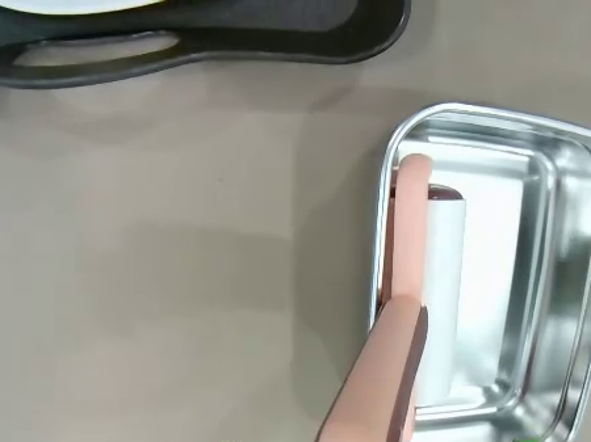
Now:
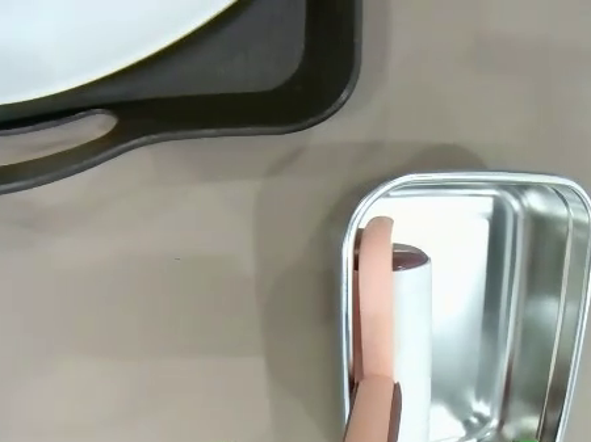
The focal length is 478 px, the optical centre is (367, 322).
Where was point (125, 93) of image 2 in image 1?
[188, 20]
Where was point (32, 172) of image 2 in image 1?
[94, 70]
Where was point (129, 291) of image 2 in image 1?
[167, 207]
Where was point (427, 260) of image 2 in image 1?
[462, 198]
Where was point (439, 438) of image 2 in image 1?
[458, 399]
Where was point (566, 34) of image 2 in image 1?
out of view
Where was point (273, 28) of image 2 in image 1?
out of view
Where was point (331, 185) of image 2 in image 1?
[374, 127]
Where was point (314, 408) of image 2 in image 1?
[336, 351]
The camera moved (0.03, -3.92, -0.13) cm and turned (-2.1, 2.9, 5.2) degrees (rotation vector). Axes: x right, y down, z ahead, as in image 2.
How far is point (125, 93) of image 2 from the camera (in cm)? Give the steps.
Same point in image 1: (188, 20)
Lens distortion: too large to triangulate
Estimated depth ≈ 17.5 cm
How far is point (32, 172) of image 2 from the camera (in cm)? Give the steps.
Same point in image 1: (94, 70)
Lens distortion: too large to triangulate
Estimated depth ≈ 14.3 cm
